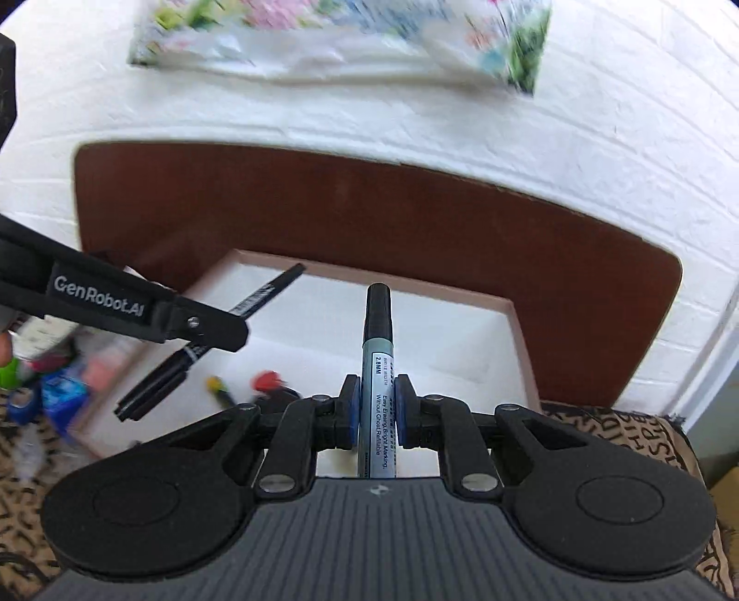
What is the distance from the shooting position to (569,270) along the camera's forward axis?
32.4cm

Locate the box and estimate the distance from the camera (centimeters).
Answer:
[517, 333], 29.8 centimeters

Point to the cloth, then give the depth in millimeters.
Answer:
(647,430), 348 millimeters

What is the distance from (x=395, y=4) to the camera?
8.53 inches

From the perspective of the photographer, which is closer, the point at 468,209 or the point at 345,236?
the point at 468,209

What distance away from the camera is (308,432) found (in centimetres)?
7.6

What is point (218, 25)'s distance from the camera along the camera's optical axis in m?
0.247

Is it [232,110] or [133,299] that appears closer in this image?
[133,299]

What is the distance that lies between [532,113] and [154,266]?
19.71 inches

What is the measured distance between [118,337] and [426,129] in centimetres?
39.1

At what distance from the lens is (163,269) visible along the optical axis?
40.1 cm

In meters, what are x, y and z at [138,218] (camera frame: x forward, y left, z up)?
(0.371, 0.320, 0.108)

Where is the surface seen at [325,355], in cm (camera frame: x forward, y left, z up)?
(40.8, 6.4, -6.8)

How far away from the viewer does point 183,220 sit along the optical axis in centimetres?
36.3

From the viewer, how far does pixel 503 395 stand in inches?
11.96

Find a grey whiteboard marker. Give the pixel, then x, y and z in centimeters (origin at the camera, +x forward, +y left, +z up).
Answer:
(378, 361), at (14.1, 0.0, -2.5)

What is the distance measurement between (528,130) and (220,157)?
327 mm

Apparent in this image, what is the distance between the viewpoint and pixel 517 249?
32.5 cm

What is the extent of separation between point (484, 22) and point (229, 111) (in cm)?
28.0
